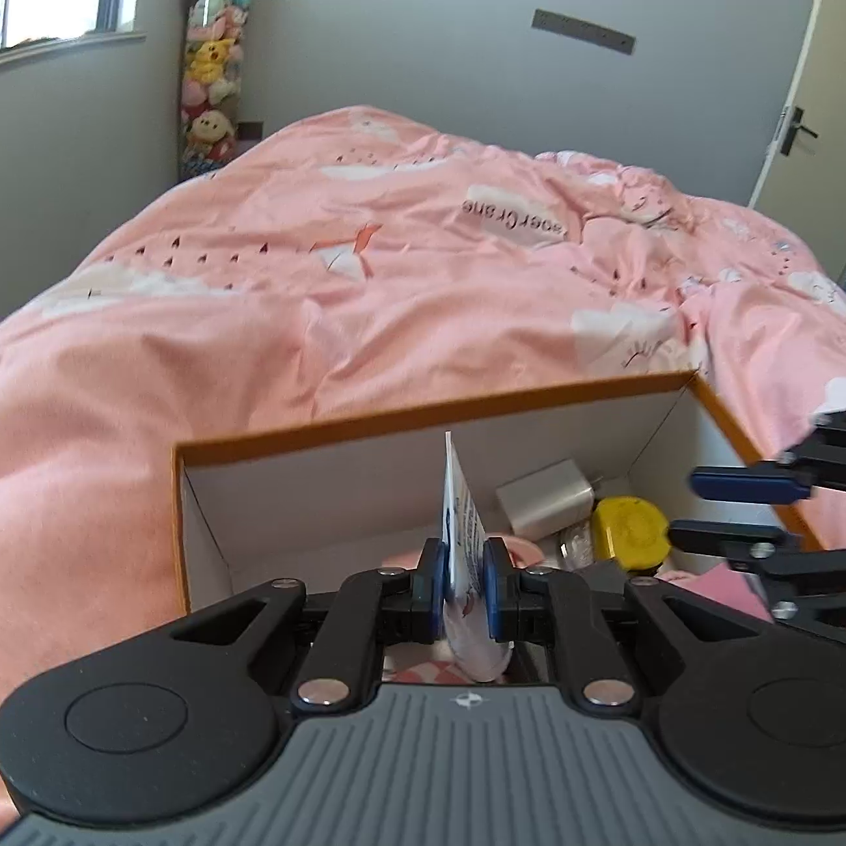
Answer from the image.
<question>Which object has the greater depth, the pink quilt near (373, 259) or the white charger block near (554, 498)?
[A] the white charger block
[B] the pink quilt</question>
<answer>[B]</answer>
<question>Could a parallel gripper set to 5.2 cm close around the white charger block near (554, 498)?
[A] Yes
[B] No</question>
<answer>[A]</answer>
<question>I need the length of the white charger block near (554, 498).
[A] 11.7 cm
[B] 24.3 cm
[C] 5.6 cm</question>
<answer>[C]</answer>
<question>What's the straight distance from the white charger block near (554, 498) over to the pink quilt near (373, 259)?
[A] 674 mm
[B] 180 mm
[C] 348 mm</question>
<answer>[C]</answer>
